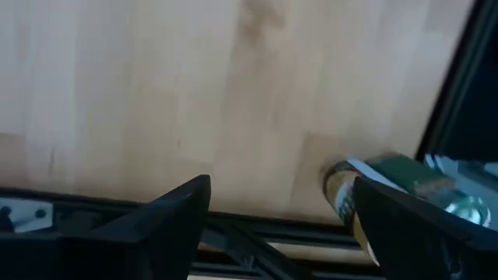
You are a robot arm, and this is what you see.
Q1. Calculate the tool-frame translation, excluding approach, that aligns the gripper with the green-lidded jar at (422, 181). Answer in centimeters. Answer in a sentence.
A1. Aligning the claw with the green-lidded jar at (422, 181) in the gripper frame takes 14.3 cm right and 5.3 cm down.

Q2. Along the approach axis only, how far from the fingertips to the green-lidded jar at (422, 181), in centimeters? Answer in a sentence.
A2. The forward distance from the fingertips along the approach axis to the green-lidded jar at (422, 181) is 10.3 cm.

